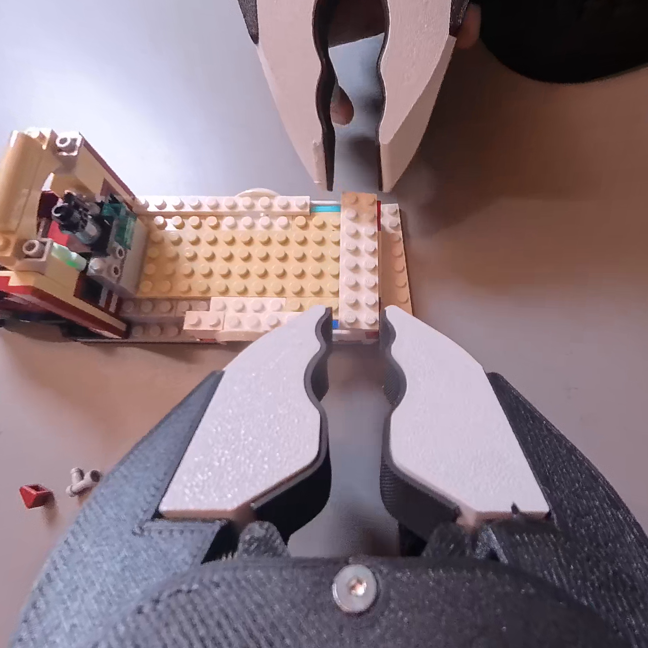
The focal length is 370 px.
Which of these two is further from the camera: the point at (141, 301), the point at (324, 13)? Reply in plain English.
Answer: The point at (141, 301) is further away.
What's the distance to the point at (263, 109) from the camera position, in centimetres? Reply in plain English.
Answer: Close to 22.0 centimetres.
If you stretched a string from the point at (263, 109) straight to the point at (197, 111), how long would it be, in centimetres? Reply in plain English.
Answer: approx 3.8 centimetres
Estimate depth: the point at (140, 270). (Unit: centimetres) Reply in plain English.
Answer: About 16.9 centimetres.
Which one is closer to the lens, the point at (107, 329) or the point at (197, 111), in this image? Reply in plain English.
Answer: The point at (107, 329) is in front.
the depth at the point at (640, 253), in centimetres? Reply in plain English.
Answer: Maybe 16.8 centimetres.
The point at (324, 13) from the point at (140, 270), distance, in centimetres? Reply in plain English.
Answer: Best guess: 12.5 centimetres.
